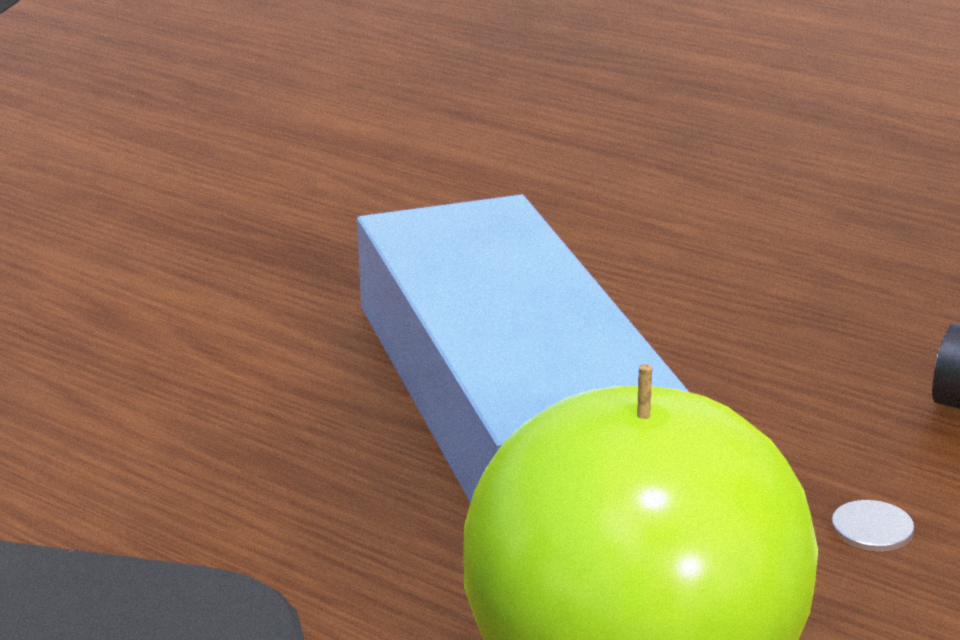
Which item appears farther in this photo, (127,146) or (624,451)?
(127,146)

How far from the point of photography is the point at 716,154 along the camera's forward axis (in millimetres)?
603

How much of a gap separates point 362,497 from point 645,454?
0.116 meters

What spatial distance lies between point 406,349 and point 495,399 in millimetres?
60

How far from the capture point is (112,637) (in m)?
0.354

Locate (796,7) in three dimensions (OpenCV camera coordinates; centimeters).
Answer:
(13.3, -13.1, 74.7)

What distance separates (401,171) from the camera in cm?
59.2

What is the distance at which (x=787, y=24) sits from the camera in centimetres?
72.7

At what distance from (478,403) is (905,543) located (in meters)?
0.100

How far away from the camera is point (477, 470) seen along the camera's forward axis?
40.3 cm

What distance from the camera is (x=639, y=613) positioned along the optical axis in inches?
12.14

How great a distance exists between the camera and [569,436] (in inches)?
12.78

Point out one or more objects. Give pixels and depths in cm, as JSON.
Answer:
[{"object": "coin", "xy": [872, 525], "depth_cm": 40.1}]

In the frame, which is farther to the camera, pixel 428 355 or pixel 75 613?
pixel 428 355

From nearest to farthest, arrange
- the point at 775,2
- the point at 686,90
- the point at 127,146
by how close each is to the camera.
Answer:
1. the point at 127,146
2. the point at 686,90
3. the point at 775,2

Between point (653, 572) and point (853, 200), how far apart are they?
28.7 centimetres

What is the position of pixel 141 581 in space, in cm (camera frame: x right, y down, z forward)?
(-7.1, 5.5, 37.1)

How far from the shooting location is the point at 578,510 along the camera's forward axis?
1.028ft
